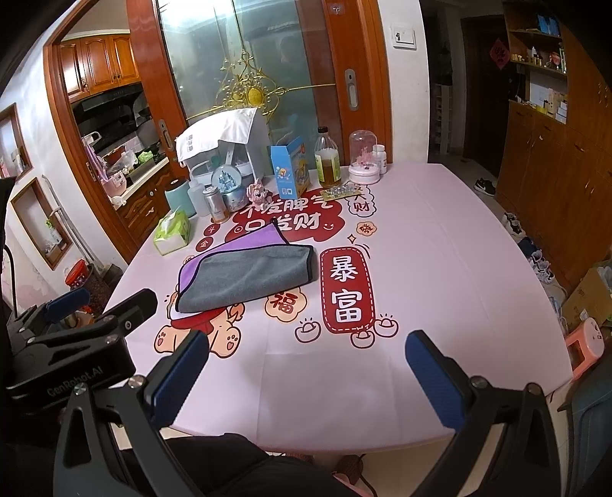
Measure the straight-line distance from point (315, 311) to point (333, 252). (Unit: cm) It comes to 15.4 cm.
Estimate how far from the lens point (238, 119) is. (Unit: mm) It's 621 mm away.
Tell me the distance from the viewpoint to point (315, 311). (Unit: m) Roughly 0.413 m.
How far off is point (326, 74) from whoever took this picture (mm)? Maybe 634 mm.
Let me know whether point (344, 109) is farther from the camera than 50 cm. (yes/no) yes
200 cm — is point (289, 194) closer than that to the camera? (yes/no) yes
